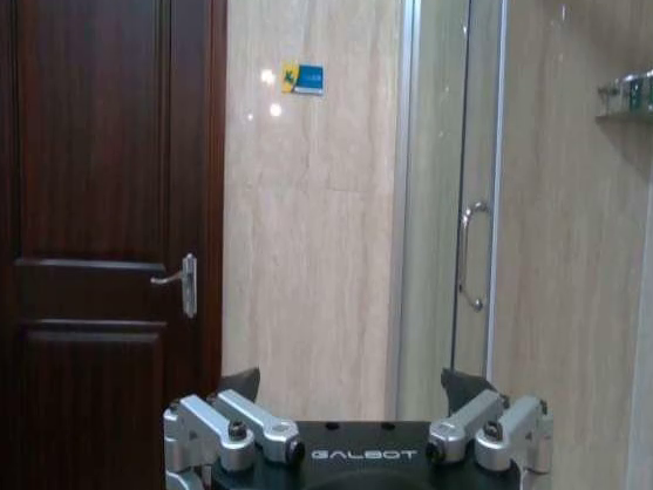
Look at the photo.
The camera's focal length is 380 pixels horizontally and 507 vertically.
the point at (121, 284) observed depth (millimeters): 1177
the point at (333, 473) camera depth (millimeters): 119
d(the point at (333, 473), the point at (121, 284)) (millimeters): 1235
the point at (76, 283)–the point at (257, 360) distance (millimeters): 584
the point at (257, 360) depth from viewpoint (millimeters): 1129
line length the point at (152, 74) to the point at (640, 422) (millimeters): 1776
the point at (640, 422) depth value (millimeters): 1216
